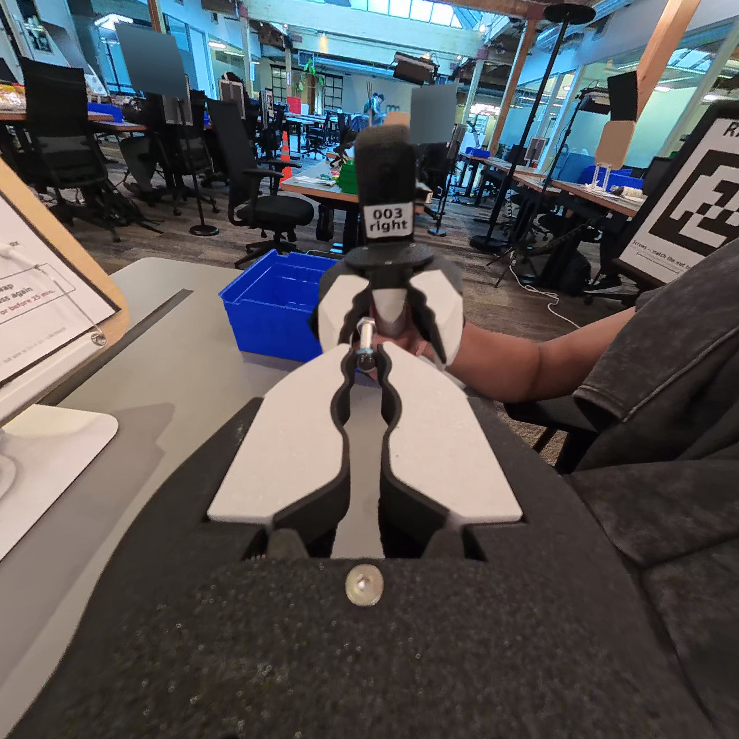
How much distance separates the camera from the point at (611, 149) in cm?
192.4
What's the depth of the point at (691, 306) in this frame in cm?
31.3
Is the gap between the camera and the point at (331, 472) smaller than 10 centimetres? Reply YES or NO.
YES
